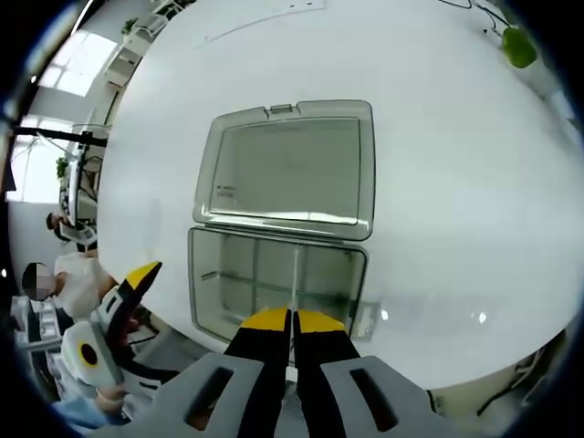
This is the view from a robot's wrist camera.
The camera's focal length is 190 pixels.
* **farther from camera (the spot at x=158, y=132 vs the spot at x=285, y=306):** the spot at x=158, y=132
* **the spot at x=416, y=330 depth estimate:** 14 cm
* **the spot at x=285, y=306 to the spot at x=213, y=220 straight line:** 11 cm
* **the spot at x=206, y=257 distance from lens:** 19 cm
* **depth of the spot at x=167, y=302:** 26 cm
* **distance camera to the spot at x=213, y=220:** 17 cm
* **the spot at x=445, y=160 z-depth:** 13 cm
